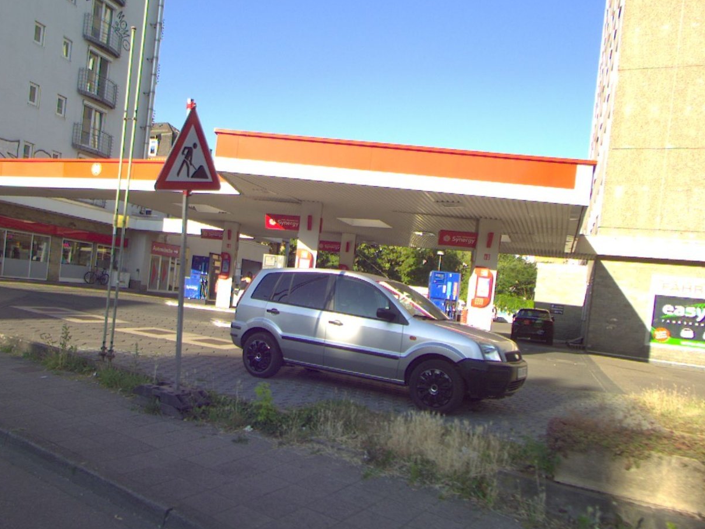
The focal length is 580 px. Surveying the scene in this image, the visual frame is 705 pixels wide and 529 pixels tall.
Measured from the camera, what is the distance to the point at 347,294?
27.2 feet

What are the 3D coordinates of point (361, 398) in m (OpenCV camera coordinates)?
(0.11, 1.60, 7.14)

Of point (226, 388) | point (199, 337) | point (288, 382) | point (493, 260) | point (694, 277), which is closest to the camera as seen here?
point (226, 388)

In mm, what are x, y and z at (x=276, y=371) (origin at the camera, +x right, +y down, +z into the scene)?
(-1045, 1414, 7735)

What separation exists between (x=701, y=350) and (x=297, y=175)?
16.0 meters

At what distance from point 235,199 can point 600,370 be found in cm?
1105

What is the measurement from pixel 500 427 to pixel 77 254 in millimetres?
31089

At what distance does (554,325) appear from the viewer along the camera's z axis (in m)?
26.5

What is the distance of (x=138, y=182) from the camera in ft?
56.2

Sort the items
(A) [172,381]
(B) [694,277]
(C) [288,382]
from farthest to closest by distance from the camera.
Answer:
(B) [694,277] → (C) [288,382] → (A) [172,381]

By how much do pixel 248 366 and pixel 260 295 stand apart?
0.99 m

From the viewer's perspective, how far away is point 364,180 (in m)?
13.0

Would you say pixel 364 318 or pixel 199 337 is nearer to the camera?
pixel 364 318

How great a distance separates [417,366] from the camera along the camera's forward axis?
22.8 ft

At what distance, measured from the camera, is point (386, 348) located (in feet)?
22.7

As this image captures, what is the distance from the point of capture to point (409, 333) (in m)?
6.81

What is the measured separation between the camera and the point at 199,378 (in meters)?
7.16

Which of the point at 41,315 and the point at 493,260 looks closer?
the point at 41,315

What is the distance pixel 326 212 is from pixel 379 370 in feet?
37.4

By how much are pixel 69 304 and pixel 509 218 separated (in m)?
13.5

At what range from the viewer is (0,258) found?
25.2 meters

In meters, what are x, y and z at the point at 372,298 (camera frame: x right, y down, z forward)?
(0.28, 0.49, 8.55)

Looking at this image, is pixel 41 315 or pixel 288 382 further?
pixel 41 315
